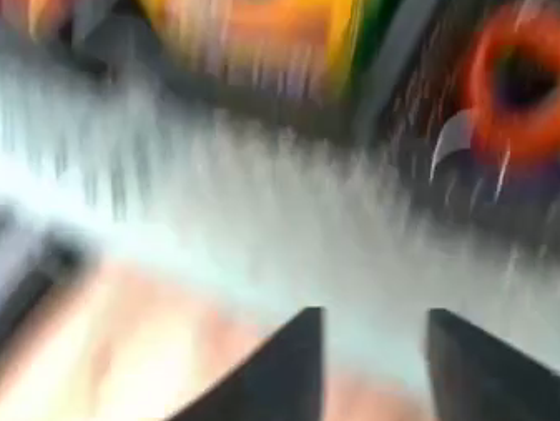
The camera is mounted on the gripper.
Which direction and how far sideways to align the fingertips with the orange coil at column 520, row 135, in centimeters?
Right 5.5 centimeters.

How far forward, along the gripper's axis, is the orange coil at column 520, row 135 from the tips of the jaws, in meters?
Around 0.089 meters.

